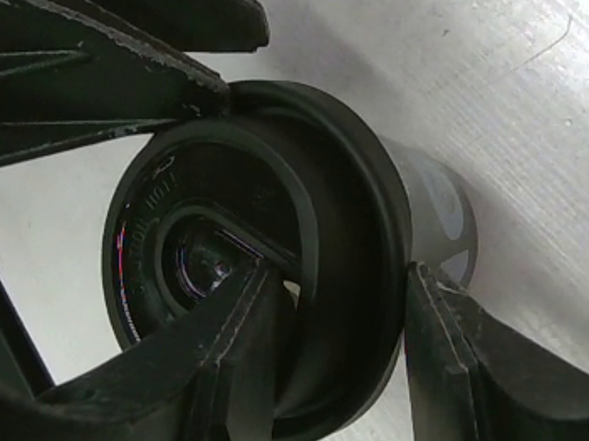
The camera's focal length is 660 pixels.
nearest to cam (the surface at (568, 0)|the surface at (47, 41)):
surface at (47, 41)
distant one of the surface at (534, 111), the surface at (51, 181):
surface at (51, 181)
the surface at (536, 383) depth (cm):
7.8
